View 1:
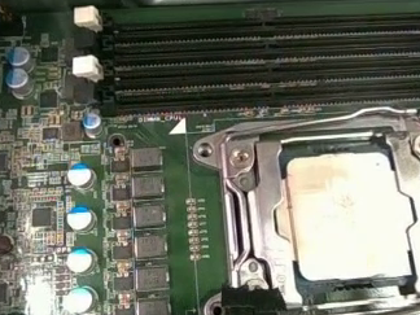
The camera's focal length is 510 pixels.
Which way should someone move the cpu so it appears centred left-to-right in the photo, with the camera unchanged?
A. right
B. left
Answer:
B
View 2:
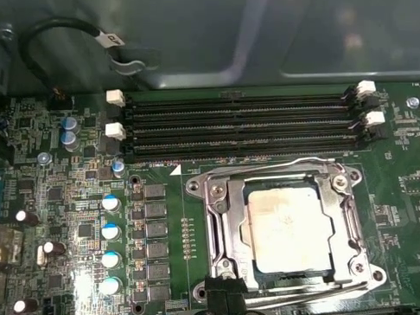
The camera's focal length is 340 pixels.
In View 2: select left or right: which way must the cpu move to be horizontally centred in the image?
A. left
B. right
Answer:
A
